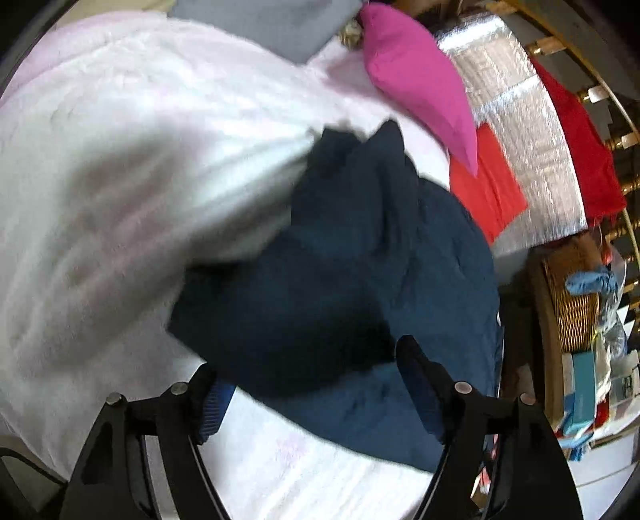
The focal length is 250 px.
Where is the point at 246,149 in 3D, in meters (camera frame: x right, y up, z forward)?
(-0.059, 0.100, 0.172)

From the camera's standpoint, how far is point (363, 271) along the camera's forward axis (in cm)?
12.6

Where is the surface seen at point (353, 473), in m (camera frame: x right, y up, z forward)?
(0.028, -0.169, 0.156)

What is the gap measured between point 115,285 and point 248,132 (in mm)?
160

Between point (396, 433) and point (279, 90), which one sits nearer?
point (396, 433)

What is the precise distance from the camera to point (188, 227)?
13.0 cm

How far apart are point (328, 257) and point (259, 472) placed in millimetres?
140

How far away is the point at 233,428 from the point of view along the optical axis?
0.115 metres

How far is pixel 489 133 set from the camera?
0.639m

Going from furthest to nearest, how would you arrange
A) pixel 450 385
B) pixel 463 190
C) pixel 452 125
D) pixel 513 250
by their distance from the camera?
pixel 513 250 > pixel 463 190 > pixel 452 125 > pixel 450 385

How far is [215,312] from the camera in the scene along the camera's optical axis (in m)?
0.090

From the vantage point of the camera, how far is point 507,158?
26.89 inches

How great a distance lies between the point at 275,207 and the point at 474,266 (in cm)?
22.4

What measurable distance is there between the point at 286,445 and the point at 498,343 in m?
0.422

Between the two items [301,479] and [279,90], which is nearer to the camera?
[301,479]

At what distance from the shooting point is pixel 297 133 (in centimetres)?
22.0

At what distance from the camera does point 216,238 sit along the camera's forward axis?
0.141m

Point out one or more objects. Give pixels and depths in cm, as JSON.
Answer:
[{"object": "white blanket", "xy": [120, 180], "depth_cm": 10.4}, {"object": "navy garment", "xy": [352, 272], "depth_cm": 12.2}]
